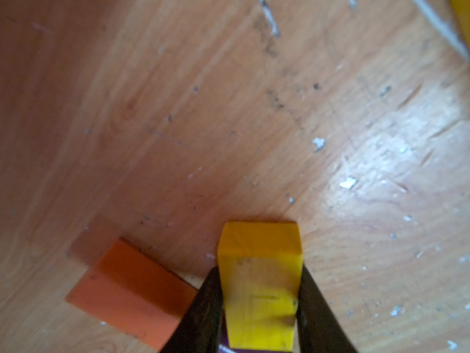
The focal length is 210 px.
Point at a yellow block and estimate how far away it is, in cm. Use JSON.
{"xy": [259, 248], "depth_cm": 7.1}
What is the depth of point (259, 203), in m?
0.078
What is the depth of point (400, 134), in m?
0.065
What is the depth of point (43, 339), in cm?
12.9
